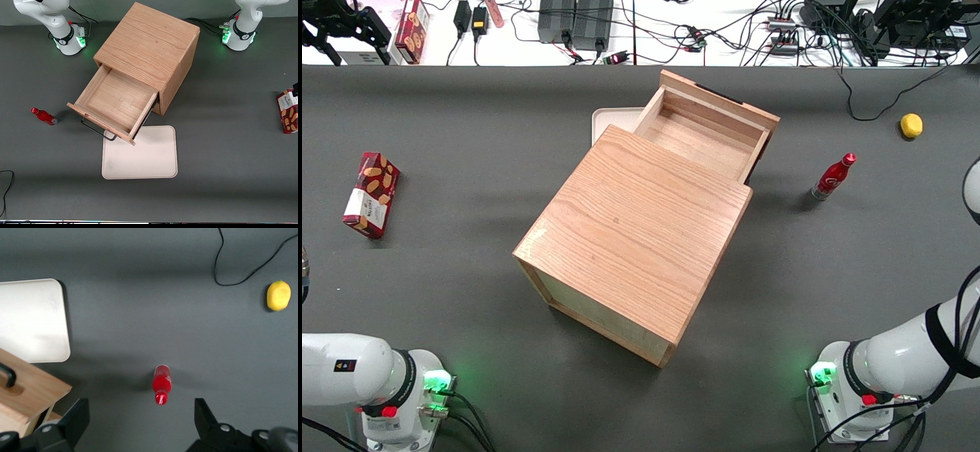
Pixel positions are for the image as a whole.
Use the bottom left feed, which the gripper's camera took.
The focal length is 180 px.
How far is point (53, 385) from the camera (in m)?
0.42
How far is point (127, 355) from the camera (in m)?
0.59
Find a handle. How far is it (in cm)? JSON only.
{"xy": [9, 374], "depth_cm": 34.2}
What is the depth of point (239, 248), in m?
0.52
